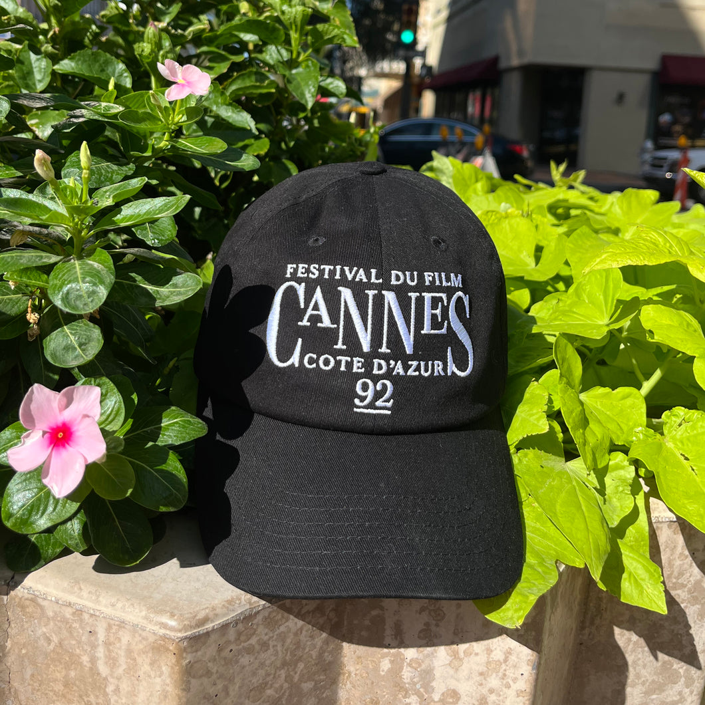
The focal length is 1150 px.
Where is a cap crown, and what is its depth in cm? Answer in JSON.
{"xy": [356, 306], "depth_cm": 61.8}
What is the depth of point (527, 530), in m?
0.639
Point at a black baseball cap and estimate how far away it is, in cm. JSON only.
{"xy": [356, 395], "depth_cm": 61.6}
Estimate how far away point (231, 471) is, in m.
0.628
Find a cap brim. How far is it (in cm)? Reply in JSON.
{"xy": [356, 508], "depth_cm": 60.3}
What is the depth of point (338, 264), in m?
0.626
